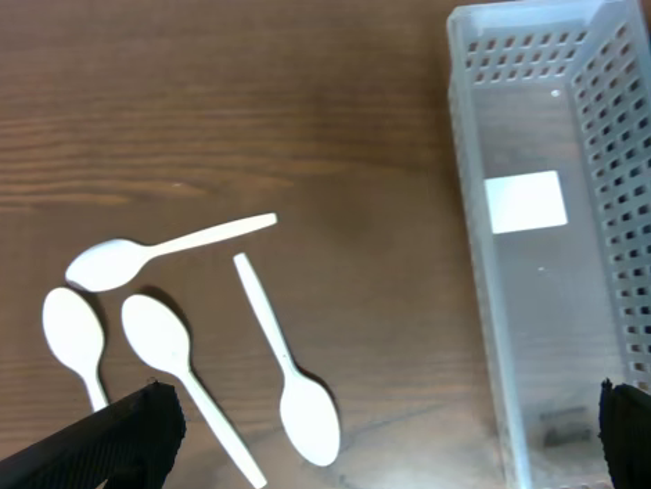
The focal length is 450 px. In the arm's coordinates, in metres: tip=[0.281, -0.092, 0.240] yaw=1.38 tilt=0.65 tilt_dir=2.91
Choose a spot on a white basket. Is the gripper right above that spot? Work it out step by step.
White basket: at (590, 277)
Spot straight below the gripper: (373, 356)
Gap right in the picture ≈ 0.169 m
Gap up in the picture ≈ 0.061 m
Picture right, in the arm's axes = (cos(yaw), sin(yaw)) = (cos(1.38), sin(1.38)) = (0.190, 0.982)
Picture up, in the arm's axes = (-sin(yaw), cos(yaw)) = (-0.982, 0.190)
Move = gap right * picture right + gap up * picture up = 0.169 * (0.190, 0.982) + 0.061 * (-0.982, 0.190) = (-0.028, 0.178) m
Target = tip + move = (0.281, -0.092) + (-0.028, 0.178) = (0.253, 0.086) m
Distance to move = sqrt((-0.028)^2 + 0.178^2) = 0.180 m
Lined up (within 0.02 m)? 0.180 >= 0.02, so no
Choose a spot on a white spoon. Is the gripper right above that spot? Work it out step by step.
White spoon: at (72, 330)
Spot straight below the gripper: (373, 356)
Gap right in the picture ≈ -0.226 m
Gap up in the picture ≈ 0.017 m
Picture right, in the arm's axes = (cos(yaw), sin(yaw)) = (cos(1.38), sin(1.38)) = (0.190, 0.982)
Picture up, in the arm's axes = (-sin(yaw), cos(yaw)) = (-0.982, 0.190)
Move = gap right * picture right + gap up * picture up = -0.226 * (0.190, 0.982) + 0.017 * (-0.982, 0.190) = (-0.060, -0.219) m
Target = tip + move = (0.281, -0.092) + (-0.060, -0.219) = (0.221, -0.311) m
Distance to move = sqrt((-0.060)^2 + (-0.219)^2) = 0.227 m
Lined up (within 0.02 m)? 0.227 >= 0.02, so no
